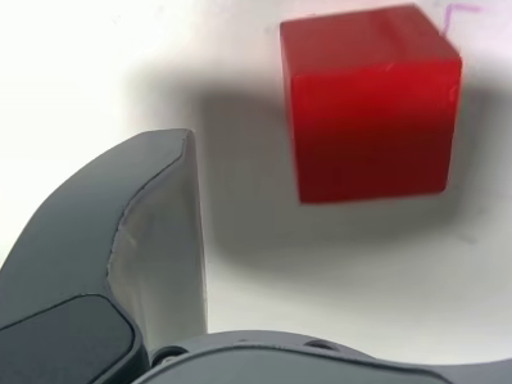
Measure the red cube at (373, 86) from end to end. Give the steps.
Real size ≈ 5.4 cm
Edges: (367, 10), (384, 197)
Size in pixels = √((384 - 367)² + (197 - 10)²) = 188 px
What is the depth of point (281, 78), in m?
0.16
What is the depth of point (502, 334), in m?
0.23
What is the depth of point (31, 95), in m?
0.17
